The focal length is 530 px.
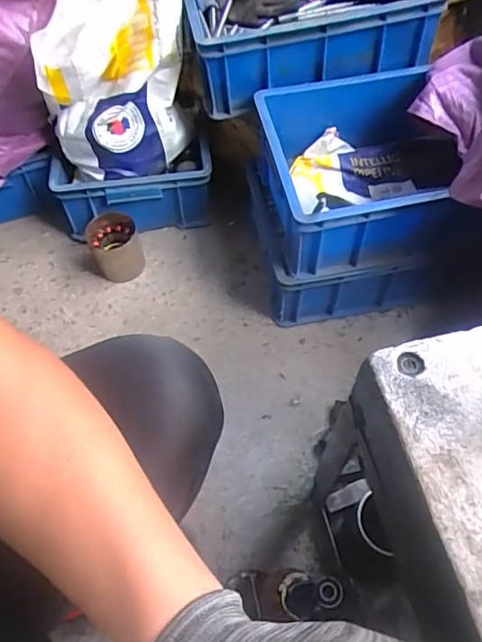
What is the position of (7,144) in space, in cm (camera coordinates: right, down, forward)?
(-40.9, -30.9, 93.7)

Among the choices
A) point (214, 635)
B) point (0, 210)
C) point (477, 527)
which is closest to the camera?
point (214, 635)

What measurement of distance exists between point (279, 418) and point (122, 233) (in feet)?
1.517

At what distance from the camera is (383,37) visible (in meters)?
0.825

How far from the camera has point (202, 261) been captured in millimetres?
1042

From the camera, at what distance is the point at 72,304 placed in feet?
3.351

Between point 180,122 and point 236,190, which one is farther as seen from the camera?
point 236,190

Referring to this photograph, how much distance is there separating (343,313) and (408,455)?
1.905 feet

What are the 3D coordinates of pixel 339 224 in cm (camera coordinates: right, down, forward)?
(13.9, -13.5, 75.0)

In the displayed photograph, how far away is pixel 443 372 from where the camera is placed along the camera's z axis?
1.422ft

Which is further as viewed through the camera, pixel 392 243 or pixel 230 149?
pixel 230 149

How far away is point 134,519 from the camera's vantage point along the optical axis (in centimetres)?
29.8

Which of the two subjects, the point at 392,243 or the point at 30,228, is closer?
the point at 392,243

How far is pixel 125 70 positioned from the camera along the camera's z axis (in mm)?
899

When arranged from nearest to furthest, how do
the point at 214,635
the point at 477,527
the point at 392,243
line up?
the point at 214,635, the point at 477,527, the point at 392,243

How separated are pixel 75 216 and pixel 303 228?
49.2 cm

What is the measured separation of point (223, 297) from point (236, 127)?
30.3 centimetres

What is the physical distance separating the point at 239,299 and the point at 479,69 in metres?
0.530

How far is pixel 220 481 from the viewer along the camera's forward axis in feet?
2.680

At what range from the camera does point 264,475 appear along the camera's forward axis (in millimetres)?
827

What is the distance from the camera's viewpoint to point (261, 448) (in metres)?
0.850

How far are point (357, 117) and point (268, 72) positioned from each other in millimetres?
180

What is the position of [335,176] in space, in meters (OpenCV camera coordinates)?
(0.165, -0.252, 0.935)
